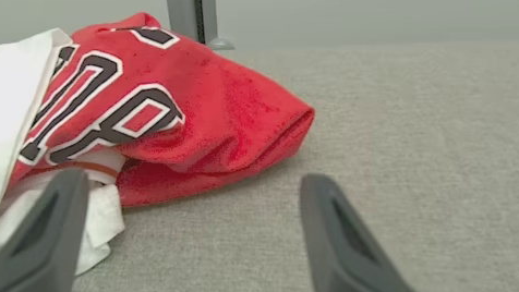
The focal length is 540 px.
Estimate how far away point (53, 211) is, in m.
0.094
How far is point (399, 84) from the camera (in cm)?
35.1
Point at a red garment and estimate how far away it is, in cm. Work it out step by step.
Pixel: (152, 99)
Endpoints: (49, 88), (260, 171)
Apparent size = √((260 - 49)² + (171 - 88)²) = 227 px
Real size ≈ 10.5 cm
Depth = focal length × real size / apparent size = 540 × 10.5 / 227 = 25.0 cm
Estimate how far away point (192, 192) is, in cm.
25.9
